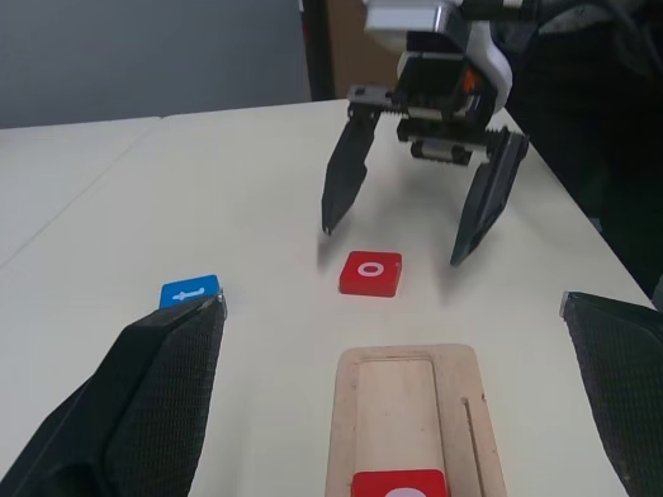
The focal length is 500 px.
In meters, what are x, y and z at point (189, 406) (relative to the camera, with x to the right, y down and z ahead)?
(-0.023, 0.026, 0.082)

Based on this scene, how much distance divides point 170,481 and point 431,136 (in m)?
0.233

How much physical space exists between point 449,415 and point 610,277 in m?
0.128

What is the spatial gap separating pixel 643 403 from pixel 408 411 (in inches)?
4.82

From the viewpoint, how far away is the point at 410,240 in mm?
298

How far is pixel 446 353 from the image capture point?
20.9 cm

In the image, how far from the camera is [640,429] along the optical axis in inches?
2.93

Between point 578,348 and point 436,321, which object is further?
point 436,321

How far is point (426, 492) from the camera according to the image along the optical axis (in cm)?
15.2

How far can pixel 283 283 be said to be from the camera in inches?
10.96

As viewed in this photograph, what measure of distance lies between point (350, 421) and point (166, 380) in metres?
0.127

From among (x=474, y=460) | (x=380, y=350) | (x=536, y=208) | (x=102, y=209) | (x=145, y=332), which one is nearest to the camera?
(x=145, y=332)

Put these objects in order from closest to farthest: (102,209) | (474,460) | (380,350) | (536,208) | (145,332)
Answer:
(145,332), (474,460), (380,350), (536,208), (102,209)

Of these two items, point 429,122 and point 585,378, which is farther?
point 429,122

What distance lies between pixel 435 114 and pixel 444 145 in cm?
2.5

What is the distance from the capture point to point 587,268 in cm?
25.6

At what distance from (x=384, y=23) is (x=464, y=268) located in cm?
13.2

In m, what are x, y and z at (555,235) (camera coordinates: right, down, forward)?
(0.132, -0.008, 0.287)

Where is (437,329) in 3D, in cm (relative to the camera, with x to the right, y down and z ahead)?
(5.0, 3.8, 23.1)

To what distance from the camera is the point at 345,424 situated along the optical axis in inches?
7.37

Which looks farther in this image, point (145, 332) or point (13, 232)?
point (13, 232)

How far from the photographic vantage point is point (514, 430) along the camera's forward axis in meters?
0.178

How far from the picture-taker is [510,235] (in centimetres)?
29.1
